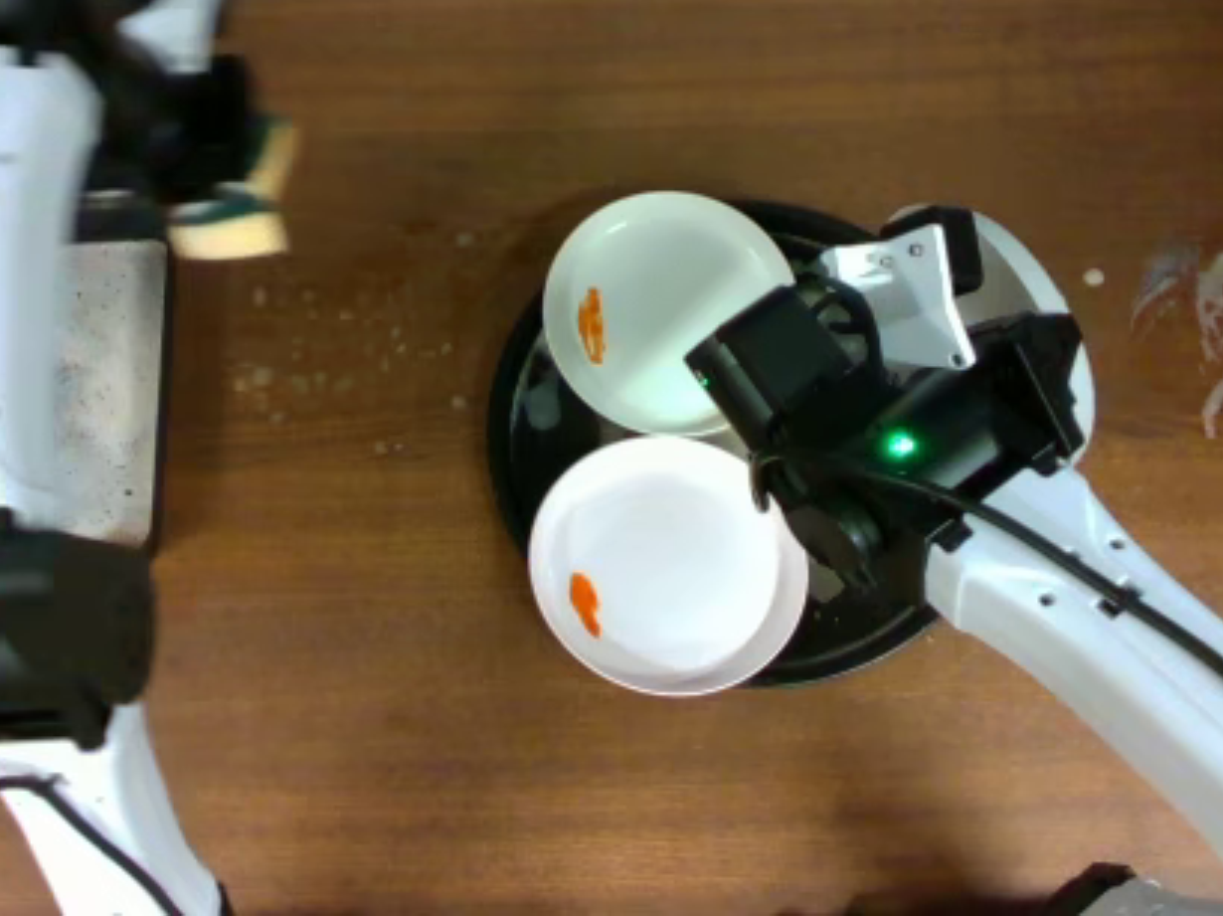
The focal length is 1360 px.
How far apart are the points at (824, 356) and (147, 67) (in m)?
0.326
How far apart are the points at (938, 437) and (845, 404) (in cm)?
6.6
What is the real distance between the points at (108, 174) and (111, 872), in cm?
33.2
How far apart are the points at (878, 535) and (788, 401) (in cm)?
8.0
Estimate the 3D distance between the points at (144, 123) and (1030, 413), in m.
0.430
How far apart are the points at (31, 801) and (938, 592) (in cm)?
38.3
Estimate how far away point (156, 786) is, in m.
0.624
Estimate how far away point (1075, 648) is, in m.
0.471
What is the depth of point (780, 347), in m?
0.587
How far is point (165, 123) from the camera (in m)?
0.637
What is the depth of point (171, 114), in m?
0.638
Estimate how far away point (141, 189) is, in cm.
68.1
